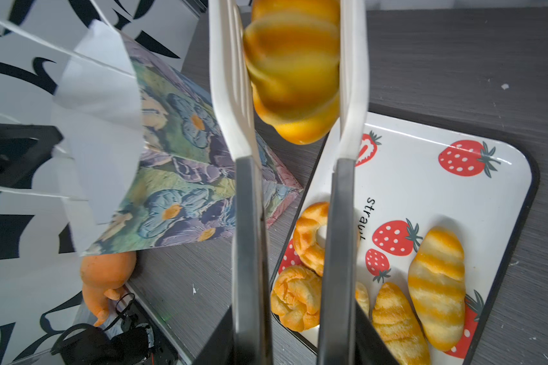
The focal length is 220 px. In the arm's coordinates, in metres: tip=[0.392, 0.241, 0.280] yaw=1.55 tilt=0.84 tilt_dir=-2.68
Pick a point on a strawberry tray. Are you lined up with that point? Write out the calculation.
Strawberry tray: at (434, 176)
Going straight down, the gripper lands at: (374, 251)
Error right in the picture ≈ 0.090 m
Error up in the picture ≈ 0.095 m
Picture right, in the arm's axes = (cos(yaw), sin(yaw)) = (cos(1.55), sin(1.55)) = (0.021, 1.000)
Picture up, in the arm's axes = (-sin(yaw), cos(yaw)) = (-1.000, 0.021)
Move = error right × picture right + error up × picture up = 0.090 × (0.021, 1.000) + 0.095 × (-1.000, 0.021) = (-0.093, 0.092) m
Target = tip + move = (0.392, 0.241) + (-0.093, 0.092) = (0.299, 0.333) m
Distance to move = √((-0.093)² + 0.092²) = 0.131 m
Lined up (within 0.02 m)? 0.131 ≥ 0.02, so no
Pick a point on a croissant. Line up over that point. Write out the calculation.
Croissant: at (436, 285)
Going straight down, the gripper lands at: (374, 251)
Error right in the picture ≈ 0.071 m
Error up in the picture ≈ -0.031 m
Picture right, in the arm's axes = (cos(yaw), sin(yaw)) = (cos(1.55), sin(1.55)) = (0.021, 1.000)
Picture up, in the arm's axes = (-sin(yaw), cos(yaw)) = (-1.000, 0.021)
Move = error right × picture right + error up × picture up = 0.071 × (0.021, 1.000) + (-0.031) × (-1.000, 0.021) = (0.032, 0.070) m
Target = tip + move = (0.392, 0.241) + (0.032, 0.070) = (0.424, 0.311) m
Distance to move = √(0.032² + 0.070²) = 0.077 m
Lined up already (within 0.02 m)? 0.077 ≥ 0.02, so no
